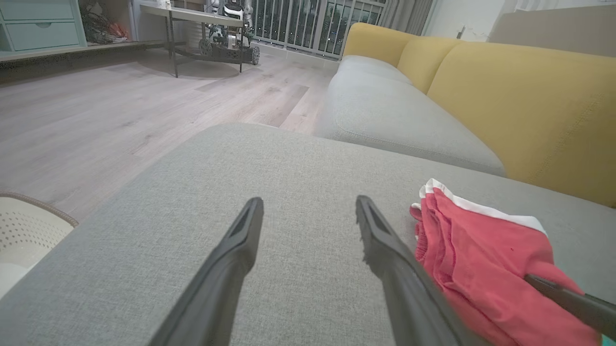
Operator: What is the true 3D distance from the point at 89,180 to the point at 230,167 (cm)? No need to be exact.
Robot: approx 79 centimetres
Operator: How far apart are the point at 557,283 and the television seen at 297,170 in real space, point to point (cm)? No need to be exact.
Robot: I can't answer that: there isn't a television in the photo.
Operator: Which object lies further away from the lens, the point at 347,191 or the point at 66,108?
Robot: The point at 66,108, it's more distant.
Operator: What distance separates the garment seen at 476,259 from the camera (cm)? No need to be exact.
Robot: Maybe 22 centimetres.
